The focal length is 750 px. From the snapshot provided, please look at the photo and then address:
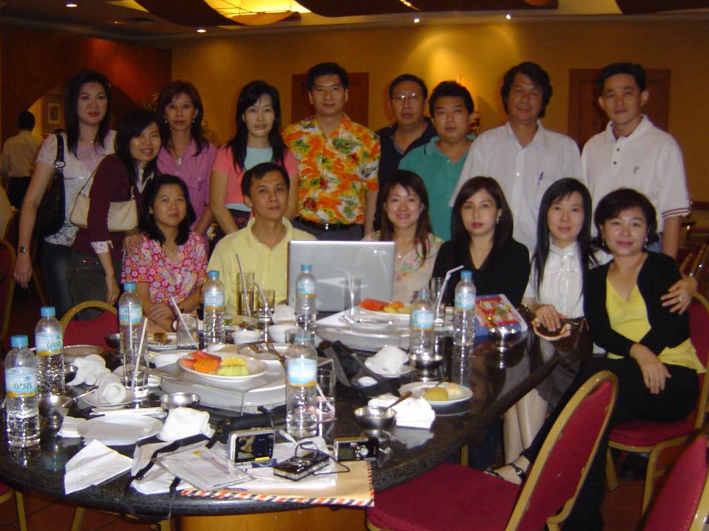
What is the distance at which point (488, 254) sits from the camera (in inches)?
118

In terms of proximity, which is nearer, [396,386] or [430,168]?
[396,386]

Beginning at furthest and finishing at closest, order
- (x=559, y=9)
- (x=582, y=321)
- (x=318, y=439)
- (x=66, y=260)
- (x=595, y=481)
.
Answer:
(x=559, y=9)
(x=66, y=260)
(x=582, y=321)
(x=595, y=481)
(x=318, y=439)

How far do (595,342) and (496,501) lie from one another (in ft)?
3.67

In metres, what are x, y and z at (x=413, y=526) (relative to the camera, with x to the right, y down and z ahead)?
(0.14, 0.62, 1.77)

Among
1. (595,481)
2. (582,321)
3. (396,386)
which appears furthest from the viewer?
(582,321)

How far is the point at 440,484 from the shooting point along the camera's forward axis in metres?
1.97

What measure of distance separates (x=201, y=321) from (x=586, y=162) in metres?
2.10

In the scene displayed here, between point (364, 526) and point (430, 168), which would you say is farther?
point (430, 168)

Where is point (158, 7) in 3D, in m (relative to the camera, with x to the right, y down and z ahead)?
(-2.29, -3.02, 8.87)

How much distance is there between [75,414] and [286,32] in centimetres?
992

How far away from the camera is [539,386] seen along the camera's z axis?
258cm

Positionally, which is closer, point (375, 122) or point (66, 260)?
point (66, 260)

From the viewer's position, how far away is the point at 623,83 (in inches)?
134

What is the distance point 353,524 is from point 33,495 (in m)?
1.25

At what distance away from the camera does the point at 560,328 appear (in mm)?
2632

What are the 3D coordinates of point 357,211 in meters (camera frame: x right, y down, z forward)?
(0.02, -0.27, 3.85)

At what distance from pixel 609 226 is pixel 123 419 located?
1970 millimetres

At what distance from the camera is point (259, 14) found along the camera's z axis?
1002 cm

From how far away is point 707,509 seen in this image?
3.73 ft

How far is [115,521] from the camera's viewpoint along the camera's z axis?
2.72 m

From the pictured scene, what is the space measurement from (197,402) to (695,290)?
6.23 ft

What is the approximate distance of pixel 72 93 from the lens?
3.50m
